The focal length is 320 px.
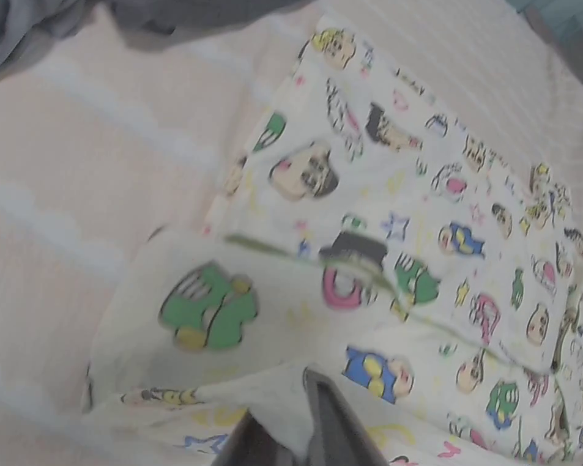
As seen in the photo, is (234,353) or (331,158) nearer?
(234,353)

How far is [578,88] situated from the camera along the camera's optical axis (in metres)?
0.680

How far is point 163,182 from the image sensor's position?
0.564 feet

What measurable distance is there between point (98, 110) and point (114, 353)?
0.442 feet

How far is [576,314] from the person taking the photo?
34.7 cm

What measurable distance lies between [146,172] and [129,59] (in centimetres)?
8.3

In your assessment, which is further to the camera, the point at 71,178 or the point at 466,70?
the point at 466,70

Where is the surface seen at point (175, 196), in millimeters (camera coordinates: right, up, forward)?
(-66, 20, 173)

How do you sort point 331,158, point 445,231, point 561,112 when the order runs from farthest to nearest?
point 561,112
point 445,231
point 331,158

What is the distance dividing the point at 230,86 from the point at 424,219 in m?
0.187

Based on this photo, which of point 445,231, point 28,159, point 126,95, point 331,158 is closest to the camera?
point 28,159

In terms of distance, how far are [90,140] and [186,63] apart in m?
0.087

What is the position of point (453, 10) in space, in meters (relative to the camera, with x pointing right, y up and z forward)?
(0.312, 0.425, 0.481)

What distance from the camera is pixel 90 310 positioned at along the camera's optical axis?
0.455 ft

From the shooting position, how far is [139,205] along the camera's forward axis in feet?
0.533

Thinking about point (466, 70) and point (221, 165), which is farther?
point (466, 70)

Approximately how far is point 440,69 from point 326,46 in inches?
7.81

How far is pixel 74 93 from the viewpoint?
0.157m

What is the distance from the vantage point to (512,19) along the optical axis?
74.3 centimetres

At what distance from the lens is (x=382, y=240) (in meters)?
0.228

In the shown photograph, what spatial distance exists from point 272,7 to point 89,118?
180 millimetres

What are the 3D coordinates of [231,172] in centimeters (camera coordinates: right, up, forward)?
(-3.7, 3.7, 19.2)

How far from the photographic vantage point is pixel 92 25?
6.69 inches
